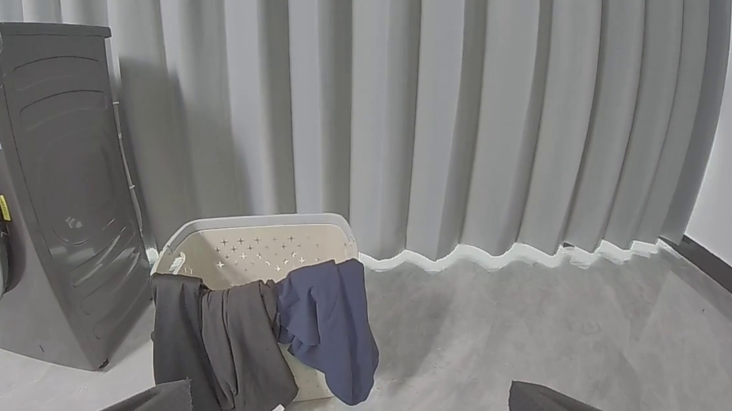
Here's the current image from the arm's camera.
Would carrying the basket at (260,247) to the dark grey garment at (238,318) move it farther from the camera or closer to the camera? Answer in JSON.
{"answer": "closer"}
In the photo, does the dark grey washing machine at (32,118) lie right or left of the dark grey garment at (238,318)? Answer in JSON.
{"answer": "left"}
Look at the dark grey washing machine at (32,118): is the basket at (260,247) to its left or its right in the photo? Answer in JSON.
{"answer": "right"}
Considering the gripper fingers open to 11 cm, is the navy garment at (322,300) too wide to fit between them? Answer in JSON.
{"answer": true}
Suppose the navy garment at (322,300) doesn't move. Would the basket at (260,247) have to travel farther from the camera or closer to the camera to reach it? Answer in JSON.
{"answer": "closer"}
